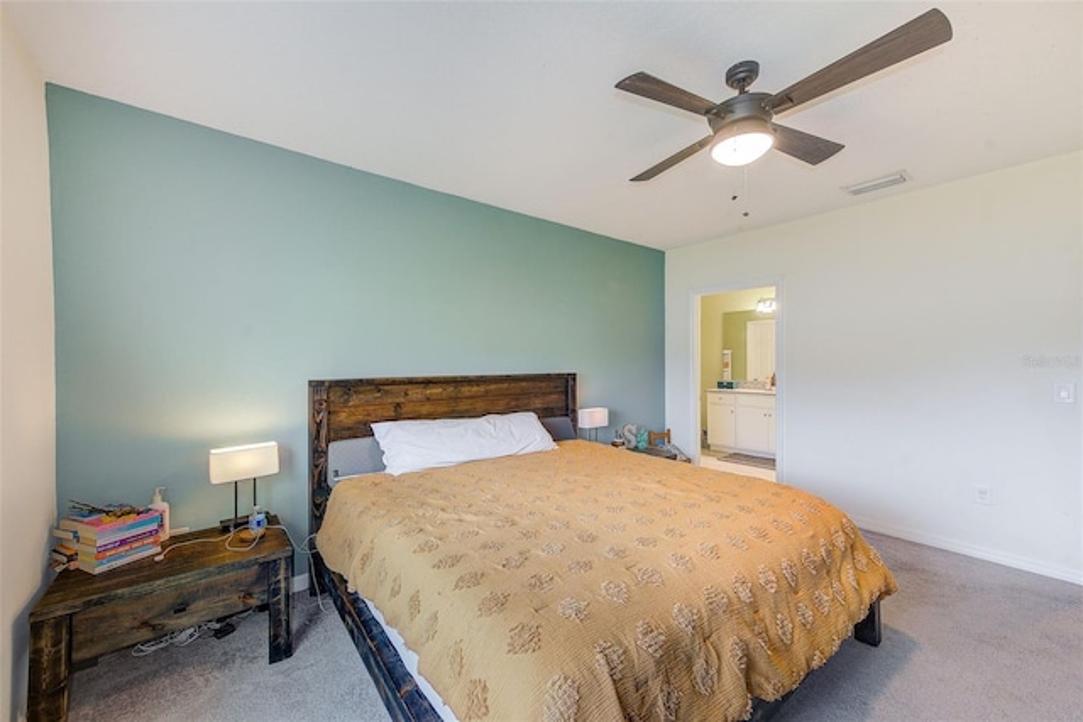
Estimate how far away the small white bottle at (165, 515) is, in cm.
204.3
